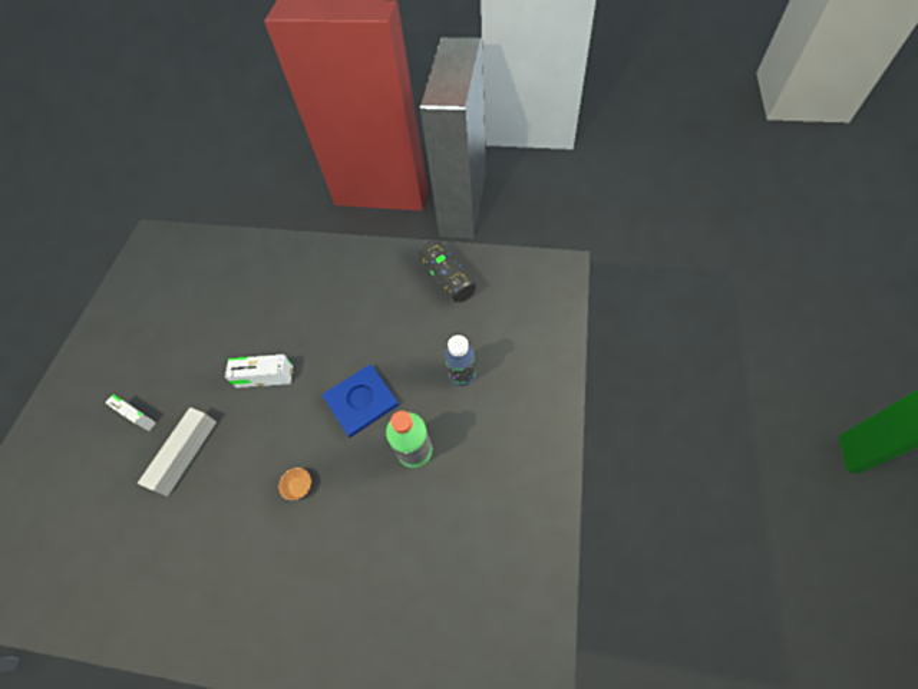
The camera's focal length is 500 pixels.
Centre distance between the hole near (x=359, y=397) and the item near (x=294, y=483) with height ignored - 173mm
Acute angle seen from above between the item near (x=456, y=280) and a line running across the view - 57 degrees
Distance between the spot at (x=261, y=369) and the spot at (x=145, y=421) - 215mm
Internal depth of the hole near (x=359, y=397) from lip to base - 9mm
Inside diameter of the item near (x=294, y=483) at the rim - 48mm
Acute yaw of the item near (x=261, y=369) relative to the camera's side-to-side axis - 3 degrees
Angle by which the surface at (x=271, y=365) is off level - 1 degree
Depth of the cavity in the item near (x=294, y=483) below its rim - 16mm
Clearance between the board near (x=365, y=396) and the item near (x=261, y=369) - 72mm
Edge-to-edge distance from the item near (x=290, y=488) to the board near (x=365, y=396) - 84mm
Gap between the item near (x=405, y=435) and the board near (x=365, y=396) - 54mm
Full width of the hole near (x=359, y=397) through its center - 47mm
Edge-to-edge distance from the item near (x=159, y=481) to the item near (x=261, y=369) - 69mm
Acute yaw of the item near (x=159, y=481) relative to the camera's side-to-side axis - 68 degrees
